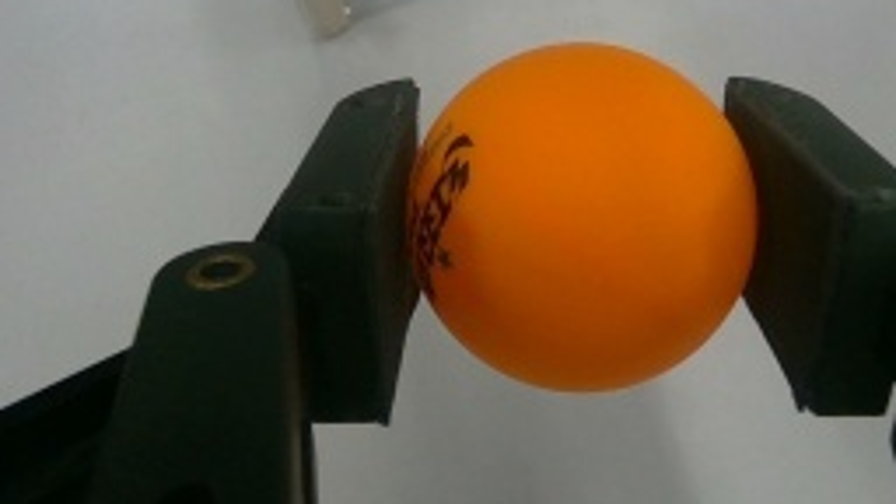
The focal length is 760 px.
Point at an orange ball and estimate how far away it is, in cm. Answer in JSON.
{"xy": [582, 194], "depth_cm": 8.3}
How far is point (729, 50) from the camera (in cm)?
19.9
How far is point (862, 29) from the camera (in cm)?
19.5
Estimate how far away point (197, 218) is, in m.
0.206
